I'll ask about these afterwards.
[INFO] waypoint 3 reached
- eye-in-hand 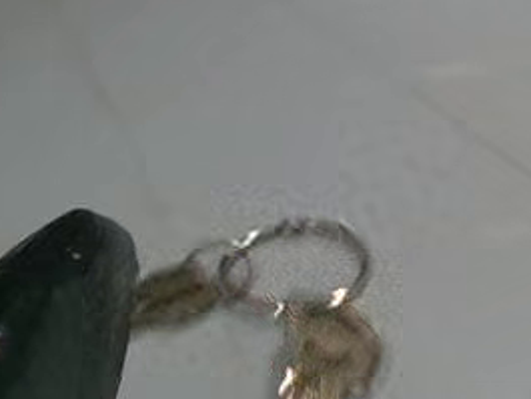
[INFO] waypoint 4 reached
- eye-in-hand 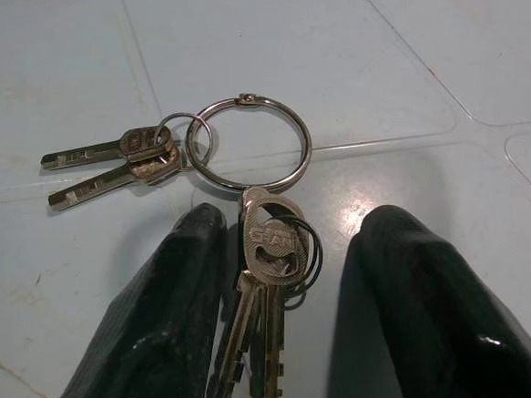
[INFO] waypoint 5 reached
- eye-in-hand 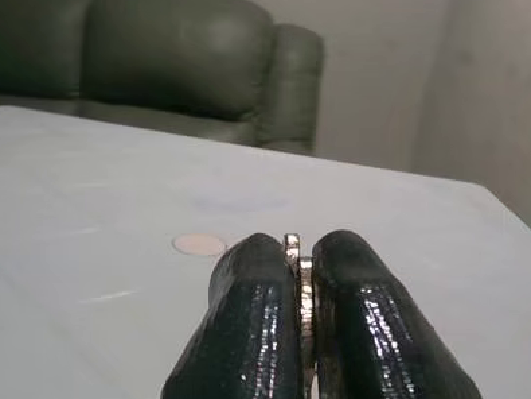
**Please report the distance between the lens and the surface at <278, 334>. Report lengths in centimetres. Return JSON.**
{"value_cm": 6.7}

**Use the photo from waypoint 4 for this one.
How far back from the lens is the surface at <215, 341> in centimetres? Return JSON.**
{"value_cm": 9.0}

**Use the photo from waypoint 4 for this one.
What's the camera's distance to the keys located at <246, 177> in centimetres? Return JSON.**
{"value_cm": 12.0}

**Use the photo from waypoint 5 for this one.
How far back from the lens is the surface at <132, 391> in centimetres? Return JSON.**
{"value_cm": 27.9}

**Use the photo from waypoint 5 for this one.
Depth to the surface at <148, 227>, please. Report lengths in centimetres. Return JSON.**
{"value_cm": 48.1}

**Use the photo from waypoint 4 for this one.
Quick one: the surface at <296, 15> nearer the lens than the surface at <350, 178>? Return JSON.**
{"value": false}

